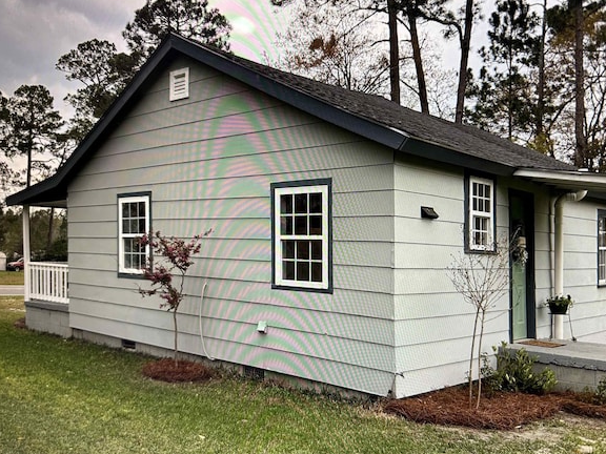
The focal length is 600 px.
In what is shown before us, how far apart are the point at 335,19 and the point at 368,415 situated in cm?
1802

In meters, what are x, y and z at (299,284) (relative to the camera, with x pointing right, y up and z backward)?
(-0.04, -0.68, -7.15)

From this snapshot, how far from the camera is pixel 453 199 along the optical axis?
275 inches

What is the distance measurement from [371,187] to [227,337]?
9.99 feet

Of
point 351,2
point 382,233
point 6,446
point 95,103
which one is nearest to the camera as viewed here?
point 6,446

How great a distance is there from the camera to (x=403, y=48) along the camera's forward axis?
2119cm

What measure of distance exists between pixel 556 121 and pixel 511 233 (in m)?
13.9

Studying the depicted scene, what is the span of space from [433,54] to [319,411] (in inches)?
730

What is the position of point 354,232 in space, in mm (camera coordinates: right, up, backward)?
(559, -64, -6583)

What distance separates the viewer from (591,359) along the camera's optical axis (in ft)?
22.5

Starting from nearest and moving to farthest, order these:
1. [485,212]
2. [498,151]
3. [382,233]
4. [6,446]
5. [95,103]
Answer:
[6,446] → [382,233] → [485,212] → [498,151] → [95,103]

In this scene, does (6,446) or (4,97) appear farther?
(4,97)

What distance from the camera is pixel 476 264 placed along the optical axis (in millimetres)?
7376

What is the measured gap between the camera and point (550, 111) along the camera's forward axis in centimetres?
1984

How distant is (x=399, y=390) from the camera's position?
6163 millimetres

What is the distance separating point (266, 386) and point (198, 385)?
0.87 meters

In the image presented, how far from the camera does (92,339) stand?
10.7 metres

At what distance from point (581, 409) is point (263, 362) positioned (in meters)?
3.63

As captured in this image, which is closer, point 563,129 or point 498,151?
point 498,151

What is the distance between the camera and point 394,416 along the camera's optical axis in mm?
5885

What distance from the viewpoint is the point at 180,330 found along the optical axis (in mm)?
8778

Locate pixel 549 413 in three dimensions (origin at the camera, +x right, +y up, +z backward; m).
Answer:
(2.53, -1.92, -6.11)
